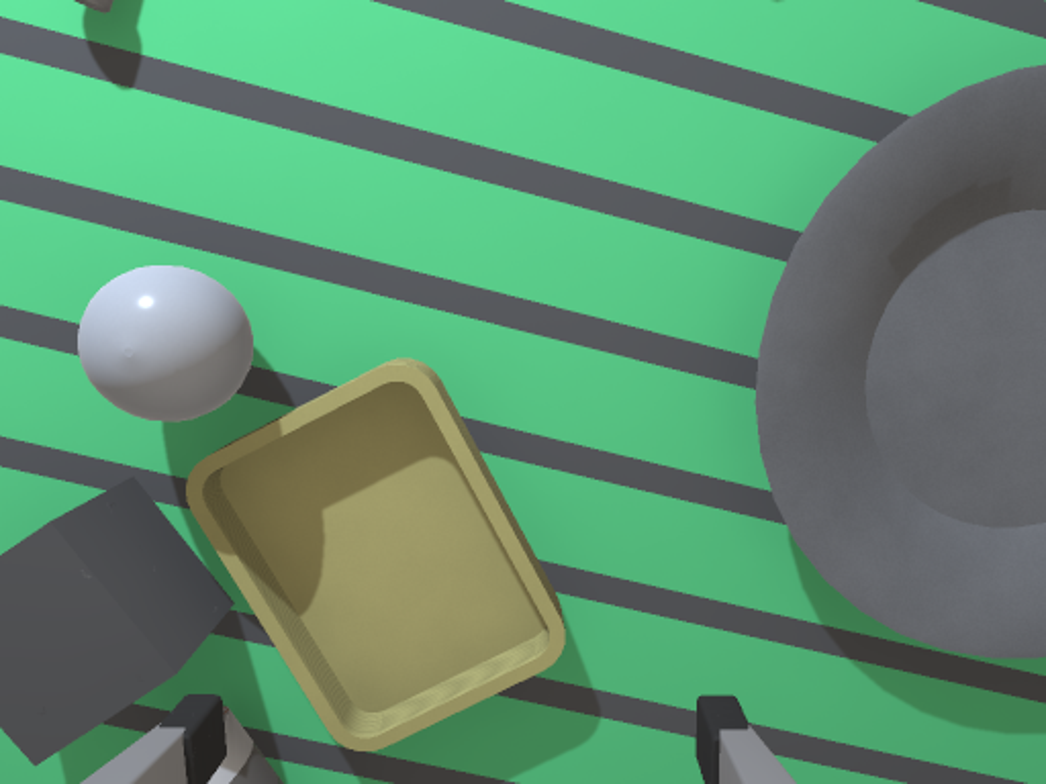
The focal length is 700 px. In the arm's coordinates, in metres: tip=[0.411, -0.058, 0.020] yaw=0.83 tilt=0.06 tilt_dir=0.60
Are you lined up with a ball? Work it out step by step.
Ball: at (166, 344)
Where the gripper would land: (469, 616)
Offset right in the image ≈ -0.065 m
Offset up in the image ≈ 0.087 m
Image right, in the arm's axes = (cos(yaw), sin(yaw)) = (cos(0.83), sin(0.83)) = (0.675, 0.738)
Image up, in the arm's axes = (-sin(yaw), cos(yaw)) = (-0.738, 0.675)
Move = offset right × image right + offset up × image up = -0.065 × (0.675, 0.738) + 0.087 × (-0.738, 0.675) = (-0.108, 0.011) m
New position = tip + move = (0.411, -0.058) + (-0.108, 0.011) = (0.303, -0.047) m
Length of the move = √((-0.108)² + 0.011²) = 0.109 m
Lined up (within 0.02 m)? 0.109 ≥ 0.02, so no
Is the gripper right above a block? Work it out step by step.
Block: at (97, 617)
Where the gripper would land: (469, 616)
Offset right in the image ≈ -0.088 m
Offset up in the image ≈ 0.021 m
Image right, in the arm's axes = (cos(yaw), sin(yaw)) = (cos(0.83), sin(0.83)) = (0.675, 0.738)
Image up, in the arm's axes = (-sin(yaw), cos(yaw)) = (-0.738, 0.675)
Move = offset right × image right + offset up × image up = -0.088 × (0.675, 0.738) + 0.021 × (-0.738, 0.675) = (-0.075, -0.051) m
New position = tip + move = (0.411, -0.058) + (-0.075, -0.051) = (0.336, -0.109) m
Length of the move = √((-0.075)² + (-0.051)²) = 0.091 m
Lined up (within 0.02 m)? 0.091 ≥ 0.02, so no
